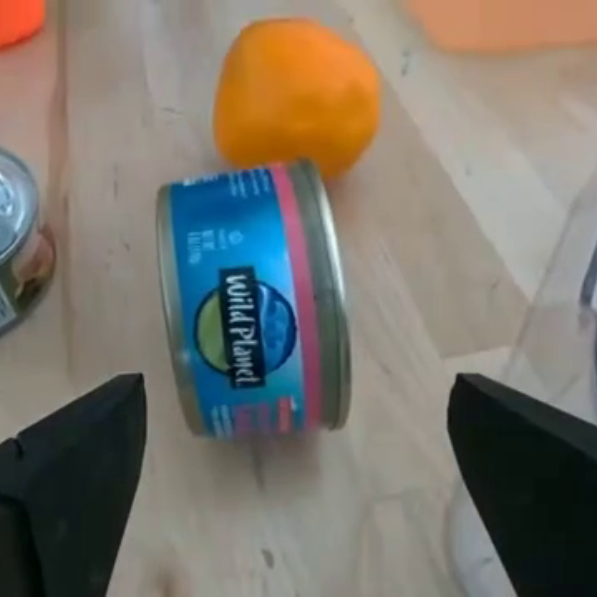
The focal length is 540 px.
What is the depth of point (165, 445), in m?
0.18
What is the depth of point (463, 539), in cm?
16.7
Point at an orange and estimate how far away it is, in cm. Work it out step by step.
Pixel: (297, 100)
Edges: (218, 88), (378, 102)
Apparent span = √((378 − 218)² + (102 − 88)²) = 161 px
Actual span ≈ 6.8 cm
Depth = focal length × actual span ÷ apparent span = 540 × 6.8 ÷ 161 = 22.8 cm
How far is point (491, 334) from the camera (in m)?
0.21
